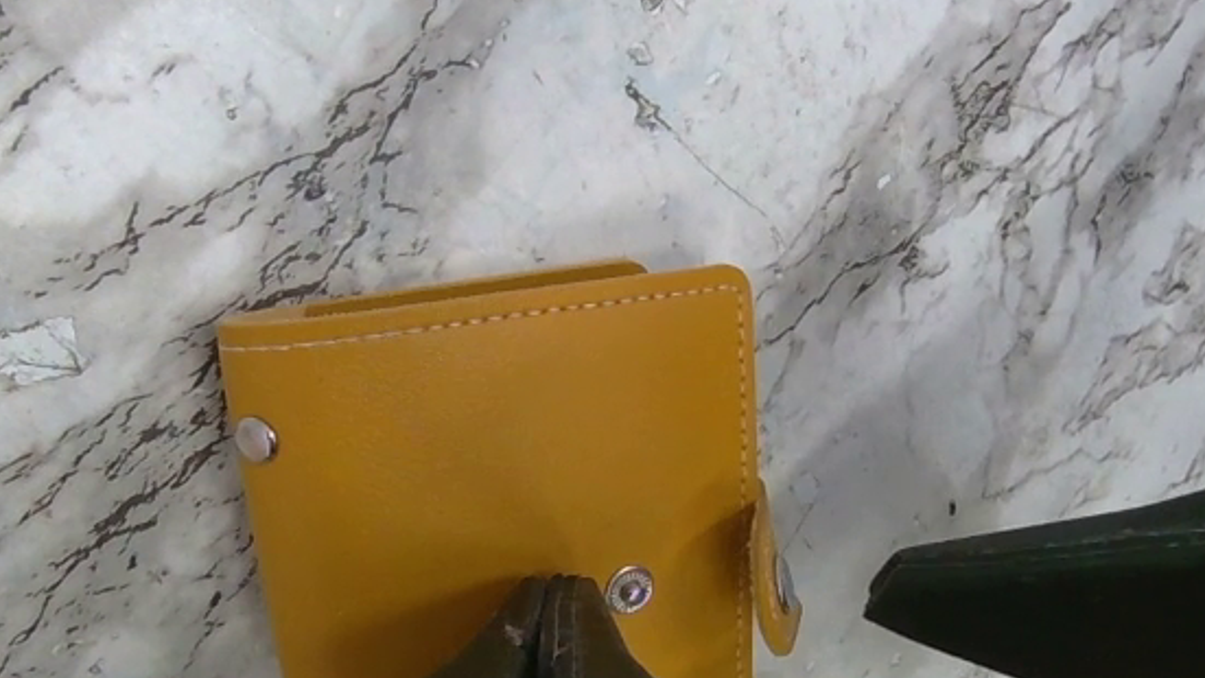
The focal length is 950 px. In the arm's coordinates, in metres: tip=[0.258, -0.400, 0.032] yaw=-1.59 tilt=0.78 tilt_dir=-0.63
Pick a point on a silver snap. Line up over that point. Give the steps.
Silver snap: at (635, 576)
Going straight down, the gripper lands at: (497, 559)
Error right in the image ≈ 0.015 m
Error up in the image ≈ 0.001 m
Image right, in the arm's axes = (cos(yaw), sin(yaw)) = (cos(-1.59), sin(-1.59)) = (-0.019, -1.000)
Image up, in the arm's axes = (-sin(yaw), cos(yaw)) = (1.000, -0.019)
Move = error right × image right + error up × image up = 0.015 × (-0.019, -1.000) + 0.001 × (1.000, -0.019) = (0.001, -0.015) m
Goal = tip + move = (0.258, -0.400) + (0.001, -0.015) = (0.259, -0.415) m
Length of the move = √(0.001² + (-0.015)²) = 0.015 m
Lined up to begin with (within 0.02 m)? 0.015 < 0.02, so yes
